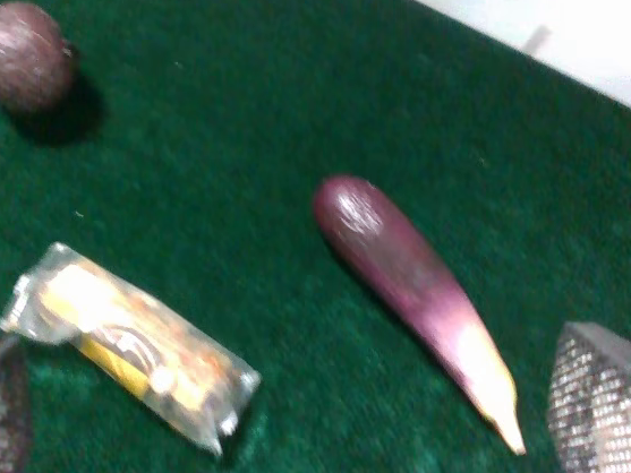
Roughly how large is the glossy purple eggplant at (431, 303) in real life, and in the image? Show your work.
True size ≈ 15.5 cm
Endpoints: (324, 182), (515, 397)
Size in the image = √((515 - 324)² + (397 - 182)²) = 288 px
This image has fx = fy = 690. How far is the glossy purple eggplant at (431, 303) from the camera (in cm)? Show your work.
Distance from the camera = focal length × true size / size in the image = 690 × 15.5 / 288 = 37.1 cm
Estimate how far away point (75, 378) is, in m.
0.365
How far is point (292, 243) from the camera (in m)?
0.411
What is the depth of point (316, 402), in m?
0.377
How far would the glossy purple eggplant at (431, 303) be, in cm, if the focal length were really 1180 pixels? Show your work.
Distance from the camera = focal length × true size / size in the image = 1180 × 15.5 / 288 = 63.5 cm
